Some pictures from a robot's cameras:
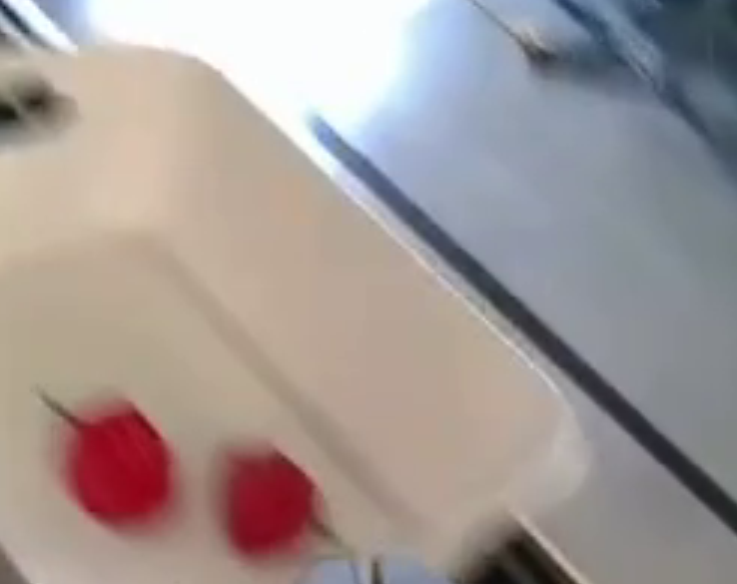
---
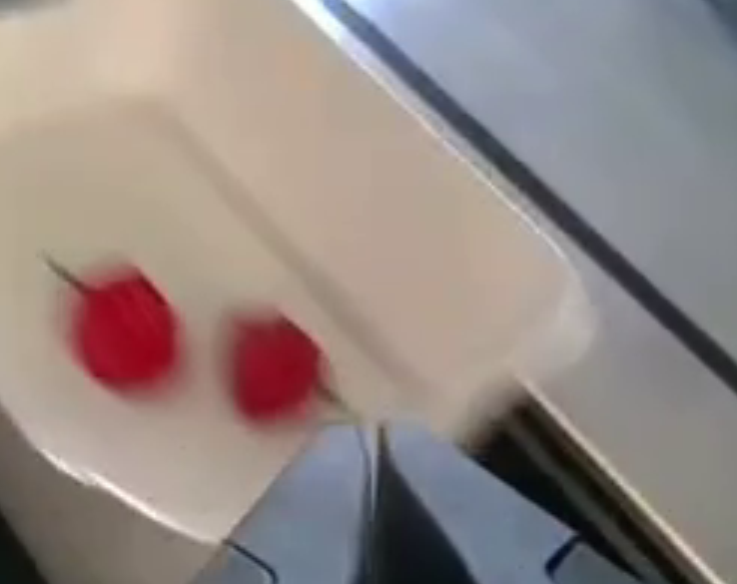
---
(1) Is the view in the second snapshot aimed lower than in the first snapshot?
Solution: Yes
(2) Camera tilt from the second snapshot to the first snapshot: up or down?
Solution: Up
